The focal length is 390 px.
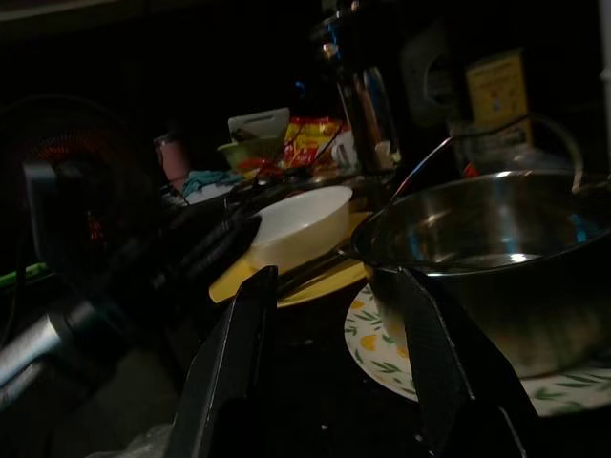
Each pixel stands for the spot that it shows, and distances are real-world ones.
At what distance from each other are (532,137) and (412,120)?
157mm

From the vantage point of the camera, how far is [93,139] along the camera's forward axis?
0.73 meters

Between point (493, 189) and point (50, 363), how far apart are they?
308mm

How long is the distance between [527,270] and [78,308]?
0.24 metres

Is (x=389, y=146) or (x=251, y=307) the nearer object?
(x=251, y=307)

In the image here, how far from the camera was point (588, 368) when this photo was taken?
0.18m

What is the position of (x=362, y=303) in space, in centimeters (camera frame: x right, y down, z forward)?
(4.4, 6.4, 30.2)

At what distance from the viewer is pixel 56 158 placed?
0.72 metres

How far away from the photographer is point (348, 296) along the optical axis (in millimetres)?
333

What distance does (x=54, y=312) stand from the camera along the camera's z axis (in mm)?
229

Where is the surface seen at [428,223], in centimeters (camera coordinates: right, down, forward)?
(9.7, 0.2, 30.7)

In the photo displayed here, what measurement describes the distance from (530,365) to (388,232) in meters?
0.13

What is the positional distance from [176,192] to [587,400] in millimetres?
968

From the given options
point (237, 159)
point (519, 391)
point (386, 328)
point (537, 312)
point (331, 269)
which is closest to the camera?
point (519, 391)

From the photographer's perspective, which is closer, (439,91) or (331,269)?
(331,269)

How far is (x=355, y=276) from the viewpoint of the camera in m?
0.35

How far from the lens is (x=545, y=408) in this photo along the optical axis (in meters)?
0.17

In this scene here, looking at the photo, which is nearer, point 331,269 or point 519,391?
point 519,391

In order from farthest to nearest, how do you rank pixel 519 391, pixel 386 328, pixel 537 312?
pixel 386 328 > pixel 537 312 > pixel 519 391

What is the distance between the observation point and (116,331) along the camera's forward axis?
0.753 ft

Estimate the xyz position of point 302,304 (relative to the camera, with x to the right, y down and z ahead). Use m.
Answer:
(-0.003, 0.073, 0.343)

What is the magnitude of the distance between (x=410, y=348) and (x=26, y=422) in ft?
0.77

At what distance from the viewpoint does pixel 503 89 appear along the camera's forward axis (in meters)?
0.50
